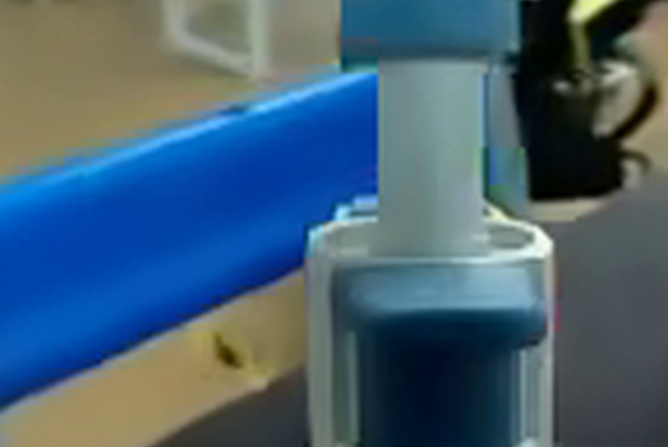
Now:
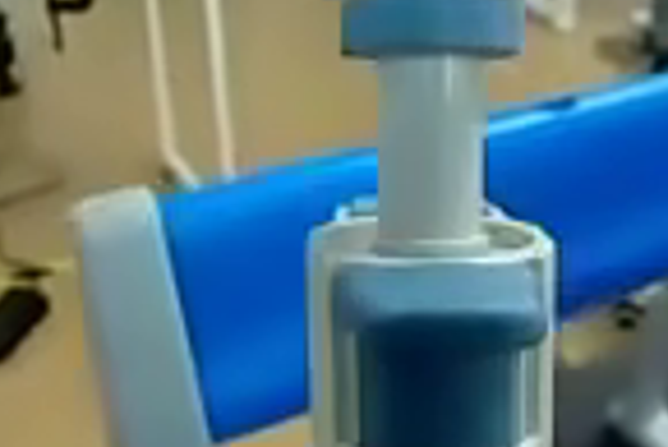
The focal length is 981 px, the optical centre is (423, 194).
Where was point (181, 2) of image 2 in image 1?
out of view
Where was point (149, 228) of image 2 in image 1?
out of view
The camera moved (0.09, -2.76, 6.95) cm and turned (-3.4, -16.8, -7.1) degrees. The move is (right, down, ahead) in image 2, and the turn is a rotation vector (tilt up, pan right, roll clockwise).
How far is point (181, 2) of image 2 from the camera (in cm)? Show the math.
Same point in image 1: out of view, so can't triangulate
Depth ≈ 347.0 cm
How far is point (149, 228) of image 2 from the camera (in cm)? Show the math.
Same point in image 1: out of view, so can't triangulate
Depth ≈ 23.7 cm
